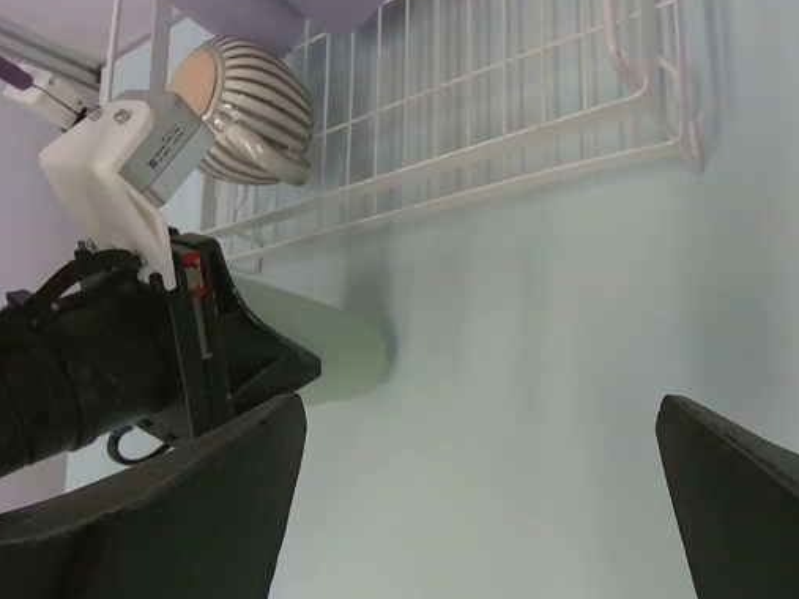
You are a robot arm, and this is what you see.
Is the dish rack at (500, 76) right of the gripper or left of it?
Right.
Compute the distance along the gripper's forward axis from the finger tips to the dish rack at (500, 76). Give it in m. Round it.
0.33 m.
